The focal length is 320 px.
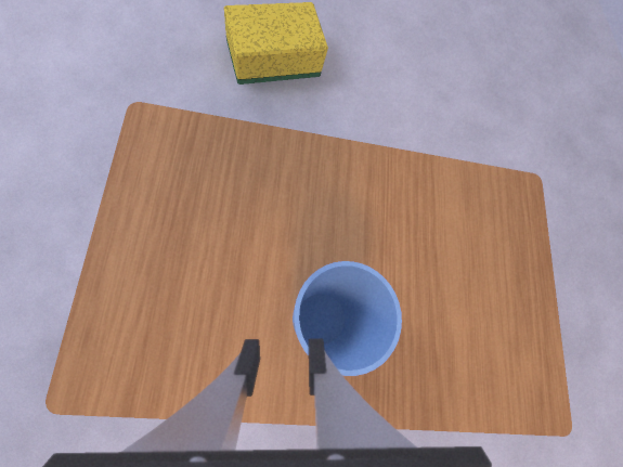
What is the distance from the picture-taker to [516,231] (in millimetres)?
331

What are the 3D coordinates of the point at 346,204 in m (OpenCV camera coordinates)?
(0.033, -0.027, 0.304)

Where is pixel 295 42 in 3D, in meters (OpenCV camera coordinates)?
(-0.015, -0.174, 0.298)

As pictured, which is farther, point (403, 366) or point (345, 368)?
point (403, 366)

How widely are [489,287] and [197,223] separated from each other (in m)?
0.276

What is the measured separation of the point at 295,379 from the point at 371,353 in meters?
0.084

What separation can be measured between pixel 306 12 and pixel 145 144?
0.641 ft

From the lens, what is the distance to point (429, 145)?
34.1 cm

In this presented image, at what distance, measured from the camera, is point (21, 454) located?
0.686ft

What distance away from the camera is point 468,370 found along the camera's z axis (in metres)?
0.281

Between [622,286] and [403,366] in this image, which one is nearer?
[403,366]

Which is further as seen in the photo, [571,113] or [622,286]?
[571,113]

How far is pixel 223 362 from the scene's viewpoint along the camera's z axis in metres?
0.247

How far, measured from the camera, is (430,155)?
337 millimetres

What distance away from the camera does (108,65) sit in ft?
0.979

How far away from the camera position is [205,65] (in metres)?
0.317

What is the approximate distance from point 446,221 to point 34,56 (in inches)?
16.12
